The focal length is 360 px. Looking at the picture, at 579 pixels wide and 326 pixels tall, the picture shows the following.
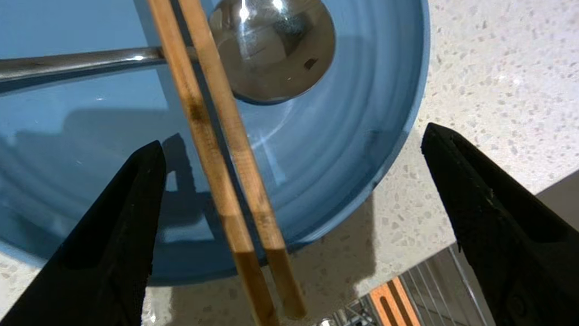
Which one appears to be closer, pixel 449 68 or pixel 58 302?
pixel 58 302

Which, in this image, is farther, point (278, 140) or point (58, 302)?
point (278, 140)

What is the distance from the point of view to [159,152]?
115 millimetres

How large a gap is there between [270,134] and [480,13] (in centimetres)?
12.6

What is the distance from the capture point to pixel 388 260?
0.162 meters

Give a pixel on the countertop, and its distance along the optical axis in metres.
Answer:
[522, 48], 0.188 metres

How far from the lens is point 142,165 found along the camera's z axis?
0.105 meters

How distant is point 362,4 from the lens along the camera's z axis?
16.2cm

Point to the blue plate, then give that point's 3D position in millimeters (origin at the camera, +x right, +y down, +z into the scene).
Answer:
[31, 142], at (-101, -8, 136)

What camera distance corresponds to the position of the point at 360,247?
16.1 cm

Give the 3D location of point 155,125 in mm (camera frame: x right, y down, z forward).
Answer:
(-56, -16, 149)

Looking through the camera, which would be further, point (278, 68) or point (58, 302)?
point (278, 68)

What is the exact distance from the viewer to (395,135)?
143mm

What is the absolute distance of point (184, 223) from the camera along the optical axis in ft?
0.471

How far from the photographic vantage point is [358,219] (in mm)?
162

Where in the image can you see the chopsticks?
[214, 142]

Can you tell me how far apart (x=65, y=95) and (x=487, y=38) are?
0.198m

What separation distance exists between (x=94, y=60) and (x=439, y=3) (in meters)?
0.163

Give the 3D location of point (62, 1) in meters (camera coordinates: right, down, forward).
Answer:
(-0.095, -0.068, 0.147)

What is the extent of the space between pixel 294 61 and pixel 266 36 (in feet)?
0.049
